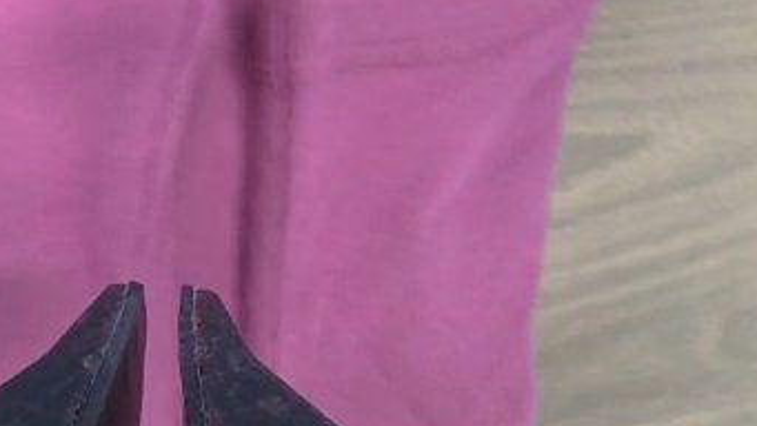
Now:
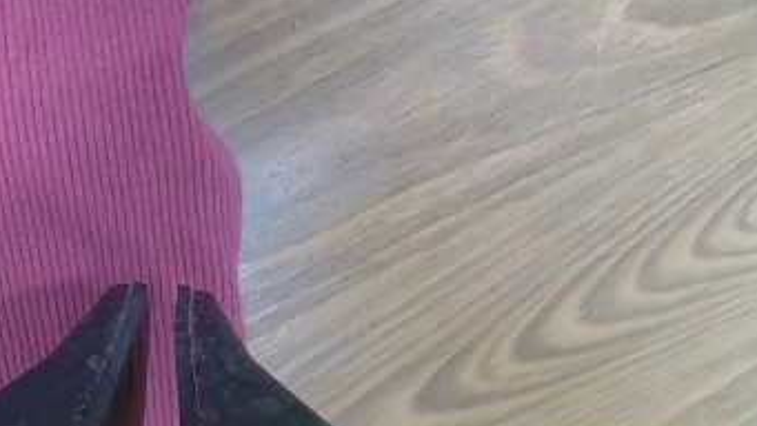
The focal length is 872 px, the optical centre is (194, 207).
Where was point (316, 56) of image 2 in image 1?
[582, 319]
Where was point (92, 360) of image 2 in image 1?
on the gripper
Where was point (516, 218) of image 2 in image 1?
out of view
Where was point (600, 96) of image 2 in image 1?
out of view
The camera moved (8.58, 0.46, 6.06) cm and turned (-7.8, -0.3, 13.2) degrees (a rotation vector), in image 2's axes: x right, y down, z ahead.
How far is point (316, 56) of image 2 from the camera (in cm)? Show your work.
Same point in image 1: (582, 319)
Lens distortion: small
With the camera's turn undone = (582, 319) rotated by (7.8, 0.3, -13.2) degrees = (589, 109)
Parallax in x = 589 - 316 = 273 px
Pixels from centre = 589 - 194 = 395 px
Depth = (focal length * move right - pixels from centre * move ahead) / parallax = (872 * 8.58 - 395 * 6.06) / 273 = (7481.76 - 2393.7) / 273 = 5088.06 / 273 = 18.6 cm
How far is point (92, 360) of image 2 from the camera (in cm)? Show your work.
Same point in image 1: it moves with the camera, so can't triangulate
Depth ~ 10.5 cm
